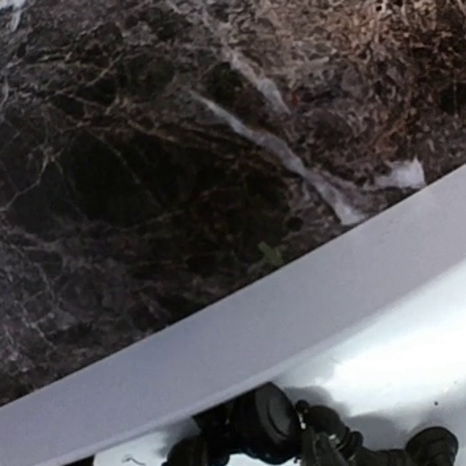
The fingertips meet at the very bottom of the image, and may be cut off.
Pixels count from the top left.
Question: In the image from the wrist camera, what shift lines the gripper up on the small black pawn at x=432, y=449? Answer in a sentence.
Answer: Shift 1.9 inches to the right and 0.4 inches down.

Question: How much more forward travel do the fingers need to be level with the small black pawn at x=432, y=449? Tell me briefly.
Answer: 0.2 inches or so.

